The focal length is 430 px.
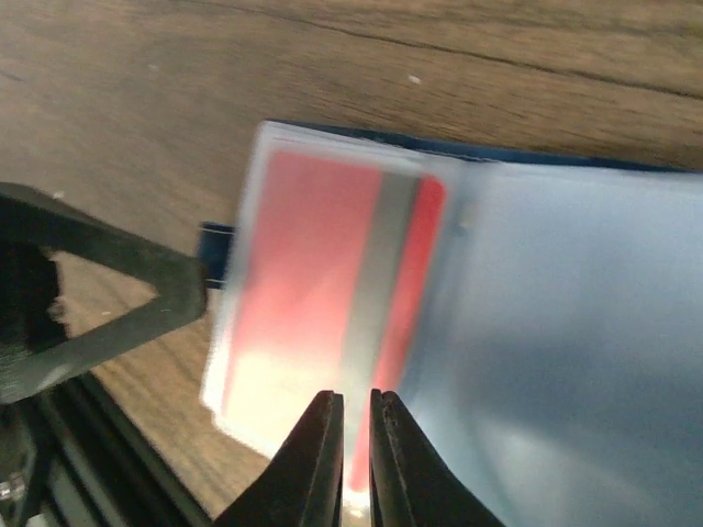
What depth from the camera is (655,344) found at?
79 millimetres

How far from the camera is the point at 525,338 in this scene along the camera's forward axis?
0.092 m

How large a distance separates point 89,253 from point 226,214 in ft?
0.182

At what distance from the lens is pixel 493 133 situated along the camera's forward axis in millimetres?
106

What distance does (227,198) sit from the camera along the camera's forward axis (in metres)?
0.162

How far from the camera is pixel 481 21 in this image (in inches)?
4.27

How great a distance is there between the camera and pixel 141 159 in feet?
0.649

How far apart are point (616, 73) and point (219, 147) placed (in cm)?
13.2

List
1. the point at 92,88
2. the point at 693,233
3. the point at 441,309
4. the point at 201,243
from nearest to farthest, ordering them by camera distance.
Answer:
the point at 693,233, the point at 441,309, the point at 201,243, the point at 92,88

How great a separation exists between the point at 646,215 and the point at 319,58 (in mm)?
105

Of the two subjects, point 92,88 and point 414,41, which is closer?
point 414,41

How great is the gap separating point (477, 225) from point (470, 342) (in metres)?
0.027

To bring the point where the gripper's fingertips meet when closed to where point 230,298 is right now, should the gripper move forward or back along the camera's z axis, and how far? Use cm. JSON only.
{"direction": "forward", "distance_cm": 4.1}

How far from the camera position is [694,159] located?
0.274 ft

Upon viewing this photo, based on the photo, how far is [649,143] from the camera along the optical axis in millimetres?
88

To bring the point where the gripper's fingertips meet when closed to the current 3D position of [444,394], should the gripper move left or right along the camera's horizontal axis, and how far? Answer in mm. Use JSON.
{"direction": "right", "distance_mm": 21}

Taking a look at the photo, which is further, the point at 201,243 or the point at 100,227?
the point at 201,243

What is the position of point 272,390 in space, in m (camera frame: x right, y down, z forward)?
(-0.023, 0.038, 0.128)

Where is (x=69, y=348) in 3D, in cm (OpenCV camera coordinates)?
(-8.0, 2.4, 12.1)

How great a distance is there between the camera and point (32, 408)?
246 millimetres

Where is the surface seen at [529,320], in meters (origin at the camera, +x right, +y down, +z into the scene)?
(0.039, 0.012, 0.091)

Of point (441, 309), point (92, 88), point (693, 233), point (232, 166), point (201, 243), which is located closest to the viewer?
point (693, 233)

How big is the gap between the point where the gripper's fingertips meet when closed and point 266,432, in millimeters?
47

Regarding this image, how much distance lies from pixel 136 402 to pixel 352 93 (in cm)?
16.5

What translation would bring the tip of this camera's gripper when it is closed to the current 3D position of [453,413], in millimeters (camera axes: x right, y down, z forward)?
(23, 1, 6)

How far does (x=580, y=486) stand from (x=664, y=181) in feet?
0.206

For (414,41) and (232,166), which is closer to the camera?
(414,41)
